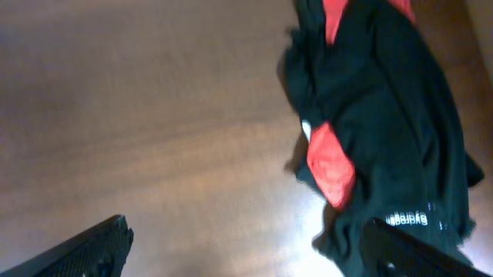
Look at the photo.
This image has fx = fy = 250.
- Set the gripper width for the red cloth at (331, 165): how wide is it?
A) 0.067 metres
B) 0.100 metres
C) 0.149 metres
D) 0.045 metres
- A)
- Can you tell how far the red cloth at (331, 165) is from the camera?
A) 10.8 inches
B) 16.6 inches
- B)
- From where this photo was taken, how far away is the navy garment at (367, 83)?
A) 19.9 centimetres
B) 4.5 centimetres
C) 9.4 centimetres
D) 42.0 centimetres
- D)
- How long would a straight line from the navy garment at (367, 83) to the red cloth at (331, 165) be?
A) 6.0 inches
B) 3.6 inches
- A)
